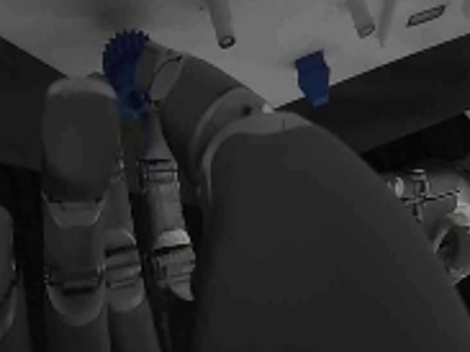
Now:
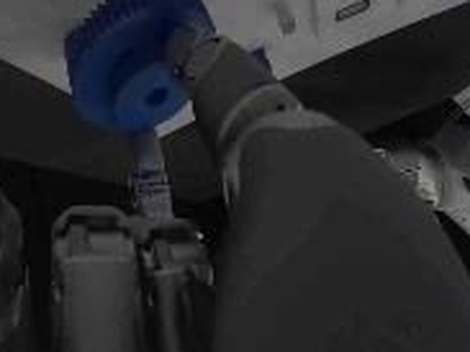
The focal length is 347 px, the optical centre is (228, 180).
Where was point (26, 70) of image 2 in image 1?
[45, 61]
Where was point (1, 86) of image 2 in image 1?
[11, 79]
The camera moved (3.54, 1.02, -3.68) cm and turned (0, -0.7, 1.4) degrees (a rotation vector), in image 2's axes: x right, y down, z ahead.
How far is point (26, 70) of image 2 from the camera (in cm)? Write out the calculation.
Same point in image 1: (45, 61)
Lens distortion: too large to triangulate
Depth by eye: about 17.4 cm
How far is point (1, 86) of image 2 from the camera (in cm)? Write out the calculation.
Same point in image 1: (11, 79)
Lens distortion: too large to triangulate
Depth by eye: about 17.6 cm
